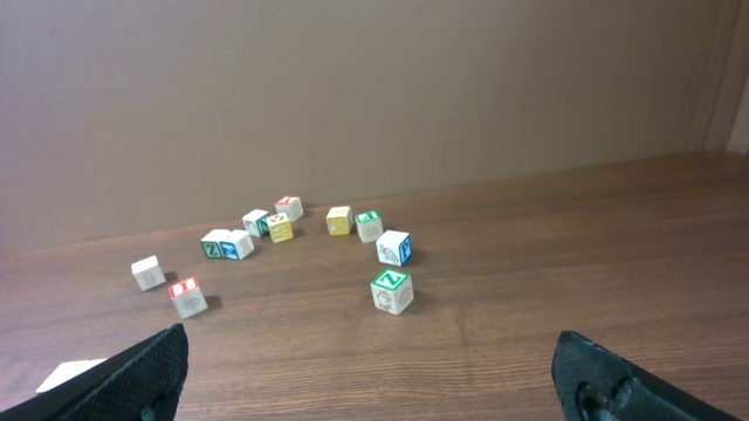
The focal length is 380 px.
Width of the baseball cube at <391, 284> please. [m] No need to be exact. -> ~0.04 m
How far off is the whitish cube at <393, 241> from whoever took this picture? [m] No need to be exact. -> ~0.44 m
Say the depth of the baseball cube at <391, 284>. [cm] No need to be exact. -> ~37 cm
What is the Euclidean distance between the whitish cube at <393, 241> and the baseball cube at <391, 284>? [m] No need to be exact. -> ~0.08 m
